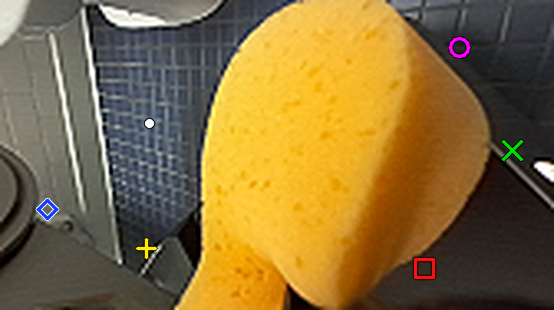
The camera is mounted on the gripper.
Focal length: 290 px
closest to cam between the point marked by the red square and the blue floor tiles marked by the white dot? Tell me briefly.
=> The closer one is the point marked by the red square.
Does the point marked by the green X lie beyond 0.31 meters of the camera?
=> no
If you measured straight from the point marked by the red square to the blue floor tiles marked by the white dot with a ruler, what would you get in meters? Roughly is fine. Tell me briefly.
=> 0.85 meters or so.
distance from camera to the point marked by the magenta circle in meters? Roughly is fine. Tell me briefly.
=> Maybe 0.43 meters.
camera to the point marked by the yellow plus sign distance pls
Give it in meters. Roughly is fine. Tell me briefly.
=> Its depth is about 1.10 meters.
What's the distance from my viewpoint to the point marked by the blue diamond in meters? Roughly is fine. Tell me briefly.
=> Roughly 0.99 meters.
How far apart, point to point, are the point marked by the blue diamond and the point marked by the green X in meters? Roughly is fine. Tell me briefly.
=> I get 1.23 meters.
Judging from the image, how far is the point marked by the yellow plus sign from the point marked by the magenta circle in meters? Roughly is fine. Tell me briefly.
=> ~1.14 meters
